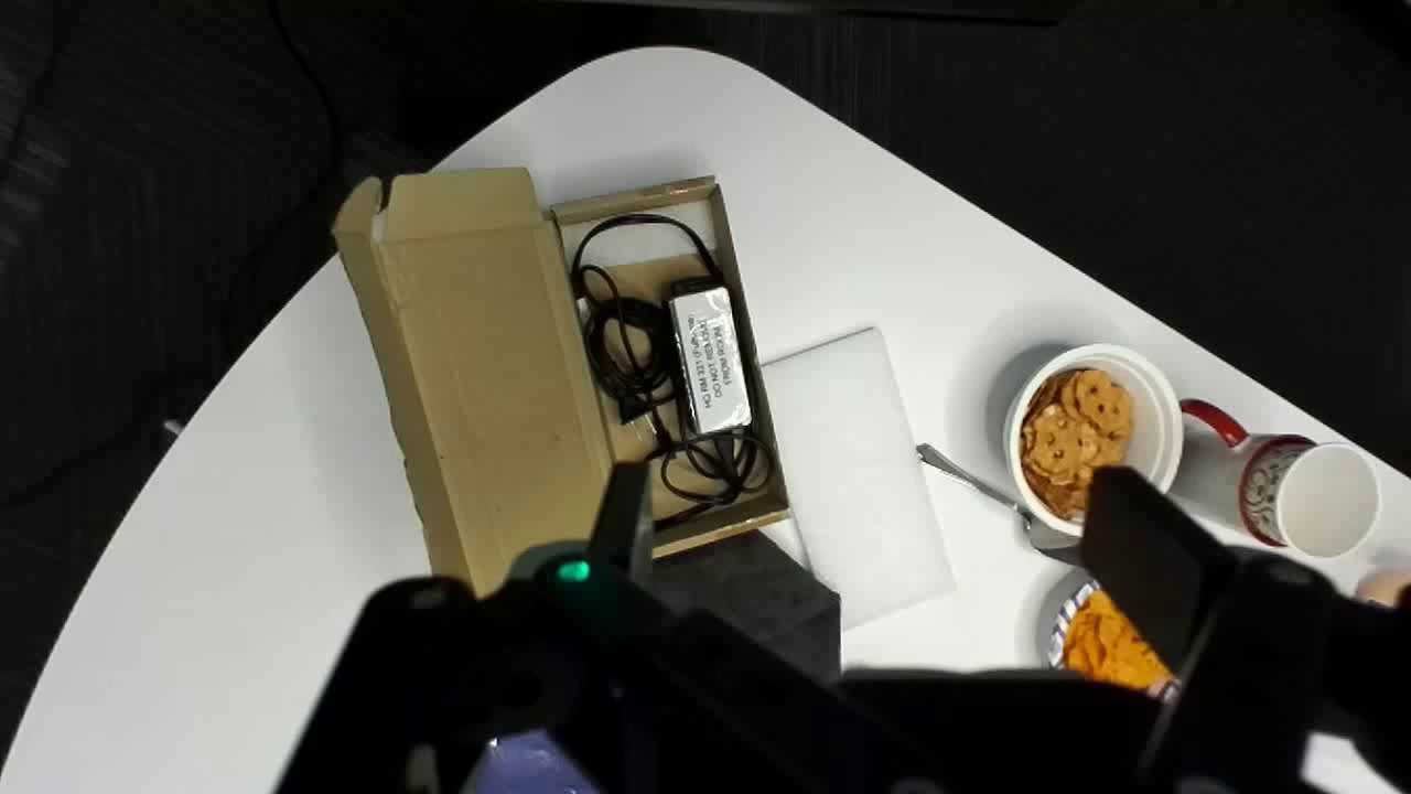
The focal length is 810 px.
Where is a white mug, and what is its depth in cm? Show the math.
Pixel: (1281, 486)
Opposite edges: (1256, 537), (1286, 435)
Apparent span = sqrt((1286 - 1256)^2 + (537 - 435)^2) = 106 px
Physical span ≈ 8.1 cm
Distance from the camera = focal length * physical span / apparent span = 810 * 8.1 / 106 = 61.9 cm
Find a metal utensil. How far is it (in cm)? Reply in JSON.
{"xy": [1051, 544], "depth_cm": 68.2}
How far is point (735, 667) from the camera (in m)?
0.09
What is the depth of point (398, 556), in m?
0.61
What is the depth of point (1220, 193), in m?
1.52
